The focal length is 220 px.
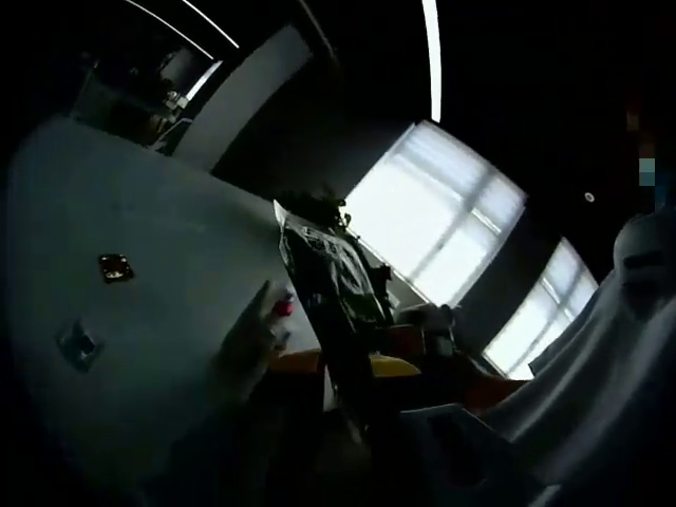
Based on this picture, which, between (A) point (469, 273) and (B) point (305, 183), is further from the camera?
(B) point (305, 183)

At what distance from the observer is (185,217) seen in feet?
1.81

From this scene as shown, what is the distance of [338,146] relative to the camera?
8.992 feet

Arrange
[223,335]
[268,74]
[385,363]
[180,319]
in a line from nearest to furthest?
1. [385,363]
2. [180,319]
3. [223,335]
4. [268,74]

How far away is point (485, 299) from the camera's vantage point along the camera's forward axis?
210.3 cm

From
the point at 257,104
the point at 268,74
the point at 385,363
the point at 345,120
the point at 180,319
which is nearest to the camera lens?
the point at 385,363

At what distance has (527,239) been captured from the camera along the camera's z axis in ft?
6.47

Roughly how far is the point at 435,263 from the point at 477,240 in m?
0.58

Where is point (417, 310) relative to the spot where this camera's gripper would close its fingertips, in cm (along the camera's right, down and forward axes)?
(10.6, 2.8, 16.5)

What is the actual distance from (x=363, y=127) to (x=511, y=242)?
2.38m

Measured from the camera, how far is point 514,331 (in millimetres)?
1930

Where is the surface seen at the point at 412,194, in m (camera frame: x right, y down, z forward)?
(0.837, -0.695, 2.521)

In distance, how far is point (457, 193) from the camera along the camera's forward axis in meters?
2.34

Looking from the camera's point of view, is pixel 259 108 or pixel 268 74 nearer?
pixel 268 74

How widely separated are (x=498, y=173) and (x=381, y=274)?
2168mm

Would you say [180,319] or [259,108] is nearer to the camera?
[180,319]

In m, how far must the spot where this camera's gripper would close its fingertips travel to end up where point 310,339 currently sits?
0.46

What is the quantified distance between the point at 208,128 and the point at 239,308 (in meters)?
2.73

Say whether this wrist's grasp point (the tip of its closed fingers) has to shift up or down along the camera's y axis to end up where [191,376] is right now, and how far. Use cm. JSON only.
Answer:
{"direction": "down", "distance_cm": 12.4}

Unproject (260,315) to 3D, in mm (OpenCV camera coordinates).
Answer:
(-114, 86, 286)

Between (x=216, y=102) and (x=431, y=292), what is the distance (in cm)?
338.9

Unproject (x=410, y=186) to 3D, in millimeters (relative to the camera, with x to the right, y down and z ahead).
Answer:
(820, -804, 2532)

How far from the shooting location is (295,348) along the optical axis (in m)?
0.47

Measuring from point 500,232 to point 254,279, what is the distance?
260.8cm

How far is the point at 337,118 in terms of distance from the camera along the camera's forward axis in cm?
275.9

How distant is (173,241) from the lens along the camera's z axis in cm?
42.9

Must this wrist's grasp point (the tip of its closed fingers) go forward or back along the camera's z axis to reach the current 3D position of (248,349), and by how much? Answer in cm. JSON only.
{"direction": "forward", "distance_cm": 16.5}
